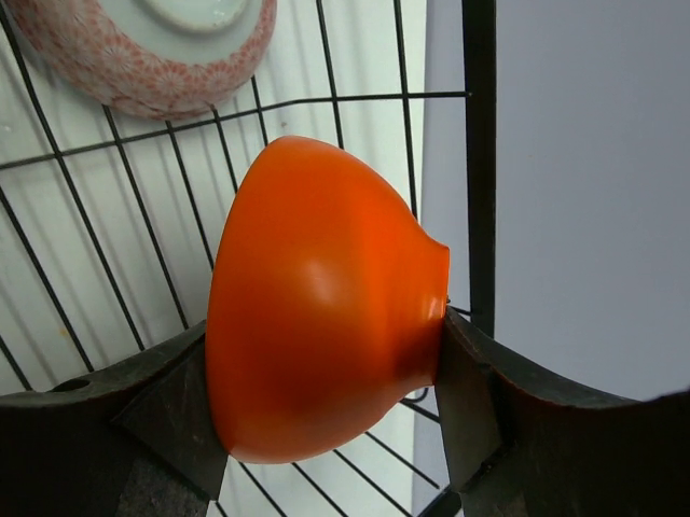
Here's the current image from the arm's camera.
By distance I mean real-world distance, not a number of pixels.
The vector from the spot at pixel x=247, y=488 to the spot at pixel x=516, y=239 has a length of 29.5 cm.
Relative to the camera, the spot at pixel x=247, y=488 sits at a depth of 34.1 cm.
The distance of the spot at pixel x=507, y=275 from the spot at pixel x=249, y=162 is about 22.3 cm.
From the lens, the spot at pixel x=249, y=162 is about 27.1 cm away.
